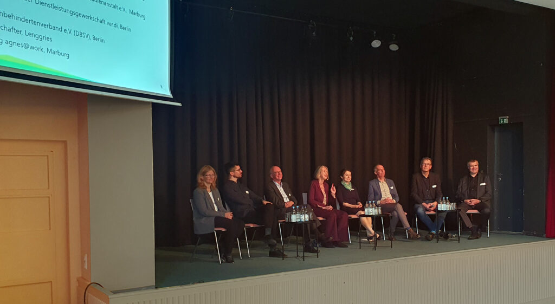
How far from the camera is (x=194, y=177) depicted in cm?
676

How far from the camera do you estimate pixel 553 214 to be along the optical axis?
6.89 metres

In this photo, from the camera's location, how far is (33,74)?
3.08 meters

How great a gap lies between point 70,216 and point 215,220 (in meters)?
1.69

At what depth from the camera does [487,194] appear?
7.15 meters

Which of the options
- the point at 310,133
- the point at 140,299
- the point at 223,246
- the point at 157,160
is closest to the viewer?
the point at 140,299

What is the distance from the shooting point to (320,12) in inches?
303

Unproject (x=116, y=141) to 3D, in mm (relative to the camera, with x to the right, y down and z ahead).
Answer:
(-1257, -80, 4039)

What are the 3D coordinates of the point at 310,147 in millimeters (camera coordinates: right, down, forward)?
(503, -65, 7816)

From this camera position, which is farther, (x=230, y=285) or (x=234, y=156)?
(x=234, y=156)

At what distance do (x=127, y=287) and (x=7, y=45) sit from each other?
6.60 ft

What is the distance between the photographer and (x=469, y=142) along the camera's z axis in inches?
321

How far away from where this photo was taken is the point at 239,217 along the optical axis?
5941 millimetres

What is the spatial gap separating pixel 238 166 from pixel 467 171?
13.5ft

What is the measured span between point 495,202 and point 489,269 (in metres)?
2.35

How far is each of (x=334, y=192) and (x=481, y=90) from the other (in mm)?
2978

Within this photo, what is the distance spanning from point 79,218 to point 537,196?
5948mm

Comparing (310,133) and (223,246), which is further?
(310,133)

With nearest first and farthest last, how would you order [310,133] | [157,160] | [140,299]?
[140,299] < [157,160] < [310,133]

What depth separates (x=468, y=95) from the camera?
26.9ft

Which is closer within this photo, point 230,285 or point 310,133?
point 230,285

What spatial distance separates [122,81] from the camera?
3.63 metres

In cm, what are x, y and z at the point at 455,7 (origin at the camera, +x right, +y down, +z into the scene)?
(265, -216, 775)
